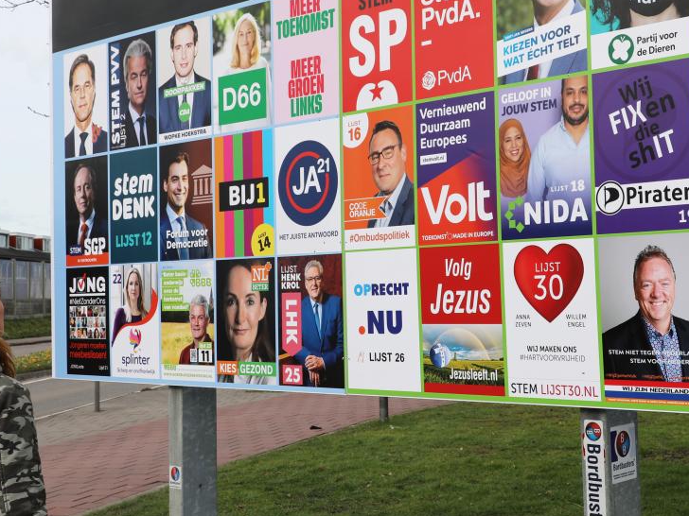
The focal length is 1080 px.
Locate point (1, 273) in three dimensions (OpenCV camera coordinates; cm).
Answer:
(-1742, 76, 5558)

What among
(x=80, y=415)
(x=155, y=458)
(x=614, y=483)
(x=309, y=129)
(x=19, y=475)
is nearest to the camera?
(x=19, y=475)

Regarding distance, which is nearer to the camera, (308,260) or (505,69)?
(505,69)

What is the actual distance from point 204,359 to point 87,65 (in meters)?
1.90

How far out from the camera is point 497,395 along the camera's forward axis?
4105 millimetres

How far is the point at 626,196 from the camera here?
367 centimetres

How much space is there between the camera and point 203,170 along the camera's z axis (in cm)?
550

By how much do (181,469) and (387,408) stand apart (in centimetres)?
851

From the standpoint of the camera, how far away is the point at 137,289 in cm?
592

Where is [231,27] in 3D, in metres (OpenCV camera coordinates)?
(-0.56, -1.15, 5.35)

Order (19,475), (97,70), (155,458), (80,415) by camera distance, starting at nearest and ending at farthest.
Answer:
(19,475) < (97,70) < (155,458) < (80,415)

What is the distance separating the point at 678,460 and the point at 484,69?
6469 mm

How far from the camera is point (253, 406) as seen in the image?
55.1ft

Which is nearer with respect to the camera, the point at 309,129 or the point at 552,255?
the point at 552,255

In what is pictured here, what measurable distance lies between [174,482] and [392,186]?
219cm

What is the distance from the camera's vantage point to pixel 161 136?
5740 mm

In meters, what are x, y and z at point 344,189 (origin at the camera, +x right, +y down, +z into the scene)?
(0.00, -0.30, 4.77)

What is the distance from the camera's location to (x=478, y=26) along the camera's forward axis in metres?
4.17

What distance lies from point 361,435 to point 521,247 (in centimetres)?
870

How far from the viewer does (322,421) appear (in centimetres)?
1415

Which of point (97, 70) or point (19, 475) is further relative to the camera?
point (97, 70)

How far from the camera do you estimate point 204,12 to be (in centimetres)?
550

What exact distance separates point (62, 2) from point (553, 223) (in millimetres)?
3713
